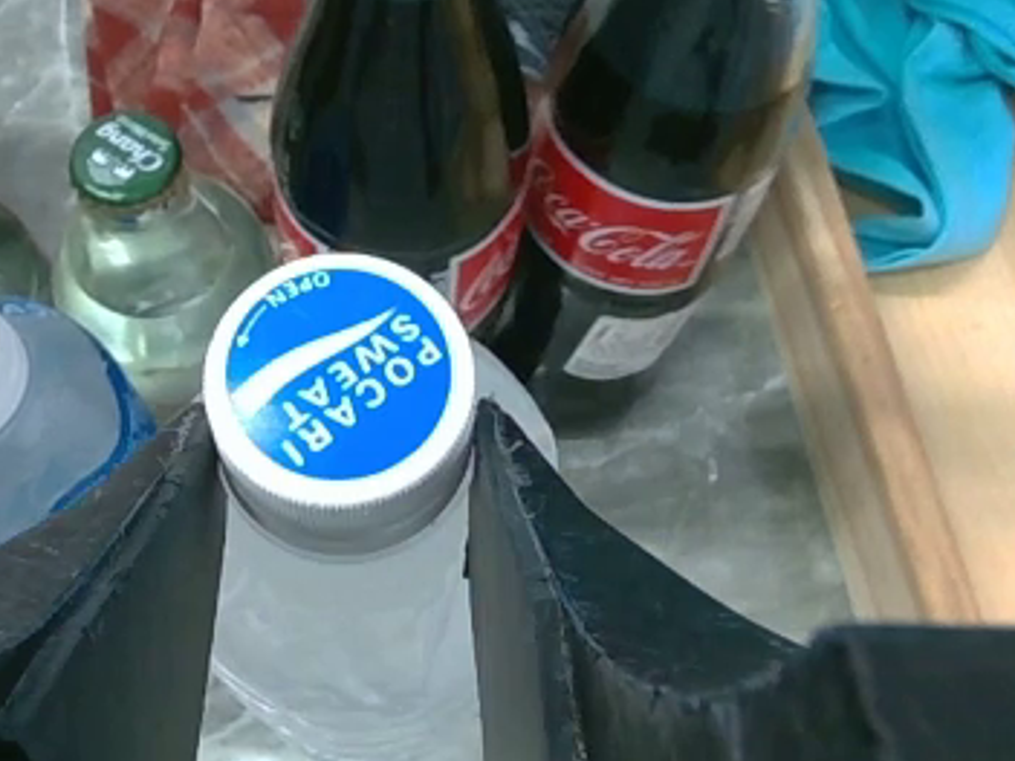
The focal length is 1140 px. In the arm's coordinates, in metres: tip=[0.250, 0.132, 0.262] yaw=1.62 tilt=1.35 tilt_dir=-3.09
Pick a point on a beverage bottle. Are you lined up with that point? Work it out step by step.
Beverage bottle: pixel (675, 82)
Going straight down, the gripper lands at: (346, 436)
Gap right in the picture ≈ 0.066 m
Gap up in the picture ≈ 0.100 m
Picture right, in the arm's axes = (cos(yaw), sin(yaw)) = (cos(1.62), sin(1.62)) = (-0.049, 0.999)
Picture up, in the arm's axes = (-sin(yaw), cos(yaw)) = (-0.999, -0.049)
Move = gap right × picture right + gap up × picture up = 0.066 × (-0.049, 0.999) + 0.100 × (-0.999, -0.049) = (-0.103, 0.061) m
Target = tip + move = (0.250, 0.132) + (-0.103, 0.061) = (0.147, 0.193) m
Distance to move = √((-0.103)² + 0.061²) = 0.120 m
Lined up (within 0.02 m)? 0.120 ≥ 0.02, so no
